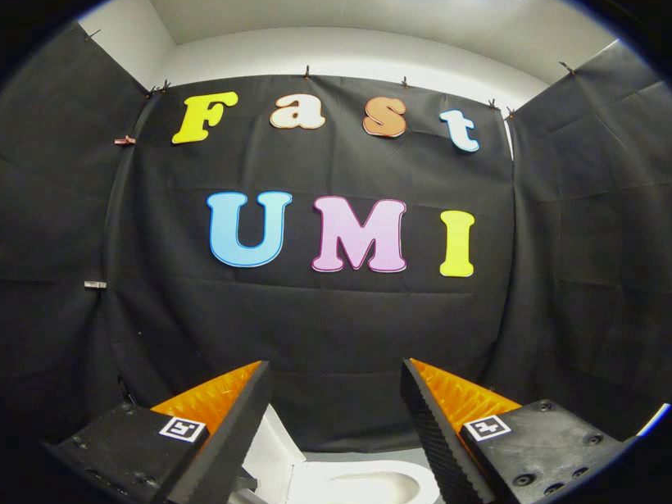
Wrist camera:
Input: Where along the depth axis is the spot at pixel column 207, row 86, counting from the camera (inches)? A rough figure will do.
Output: 37
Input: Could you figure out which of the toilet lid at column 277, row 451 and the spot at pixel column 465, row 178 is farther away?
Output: spot at pixel column 465, row 178
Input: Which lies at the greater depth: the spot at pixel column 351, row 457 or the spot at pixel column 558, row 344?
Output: spot at pixel column 351, row 457
